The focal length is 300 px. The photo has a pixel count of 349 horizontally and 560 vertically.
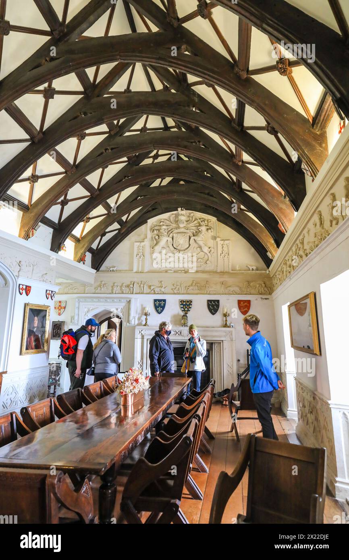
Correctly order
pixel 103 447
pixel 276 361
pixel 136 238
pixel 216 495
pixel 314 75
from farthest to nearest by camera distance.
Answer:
pixel 136 238, pixel 276 361, pixel 314 75, pixel 103 447, pixel 216 495

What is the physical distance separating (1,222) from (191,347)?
4.73 m

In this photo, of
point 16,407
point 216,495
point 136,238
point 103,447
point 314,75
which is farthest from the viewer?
point 136,238

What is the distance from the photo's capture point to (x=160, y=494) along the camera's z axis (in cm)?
232

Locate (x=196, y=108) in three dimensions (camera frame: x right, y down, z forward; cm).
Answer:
(42, -322, 563)

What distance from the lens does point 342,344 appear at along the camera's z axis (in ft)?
12.4

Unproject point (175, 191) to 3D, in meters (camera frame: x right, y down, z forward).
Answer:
(0.03, -2.87, 9.70)

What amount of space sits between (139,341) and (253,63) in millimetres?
7786

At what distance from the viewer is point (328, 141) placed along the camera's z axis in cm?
382

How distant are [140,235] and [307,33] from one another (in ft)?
26.8

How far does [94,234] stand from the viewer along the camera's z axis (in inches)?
367

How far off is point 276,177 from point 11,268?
5.61 metres

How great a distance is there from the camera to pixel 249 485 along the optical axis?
1.93 metres

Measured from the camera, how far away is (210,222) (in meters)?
10.5

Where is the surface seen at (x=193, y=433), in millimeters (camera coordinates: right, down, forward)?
(148, 1210, 2367)

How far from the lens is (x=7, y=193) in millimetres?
6316

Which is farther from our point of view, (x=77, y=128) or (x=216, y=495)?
(x=77, y=128)

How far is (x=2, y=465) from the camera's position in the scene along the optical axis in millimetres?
1958

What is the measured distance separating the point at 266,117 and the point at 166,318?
6.78m

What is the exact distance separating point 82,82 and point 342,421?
6.55 m

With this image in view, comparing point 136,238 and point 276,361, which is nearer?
point 276,361

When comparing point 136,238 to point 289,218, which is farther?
point 136,238

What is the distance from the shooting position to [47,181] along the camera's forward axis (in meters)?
6.85
